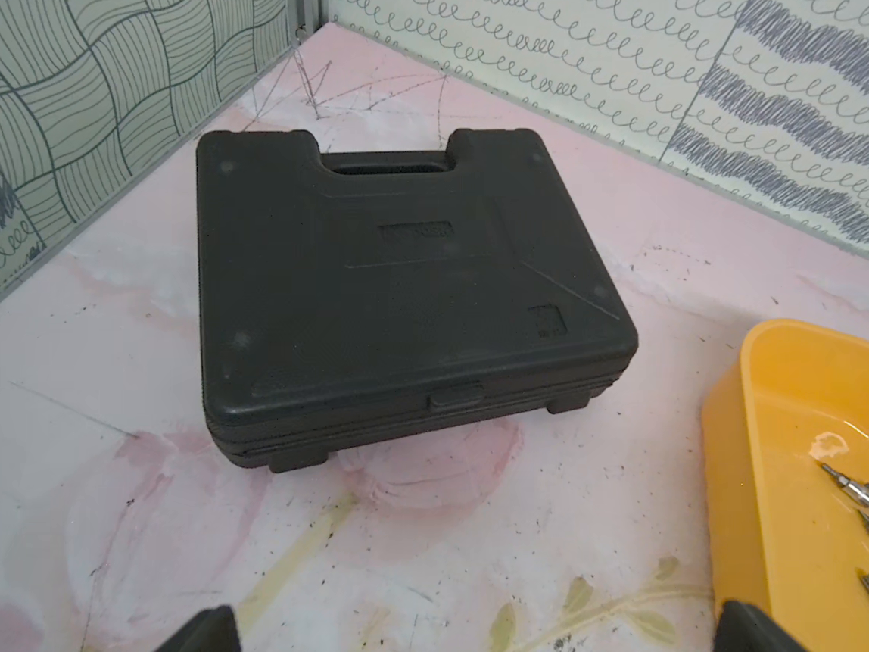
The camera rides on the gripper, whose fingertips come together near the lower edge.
Would you say the black case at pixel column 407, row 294 is left or right of the gripper? Answer in a sentence. I'd say left.
Report fingertip-to-yellow box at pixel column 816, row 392 range. Tell me briefly. About 0.35 m straight-line.
Give the along-axis distance from the fingertip plane to the black case. Tell me briefly. 0.19 m or so.
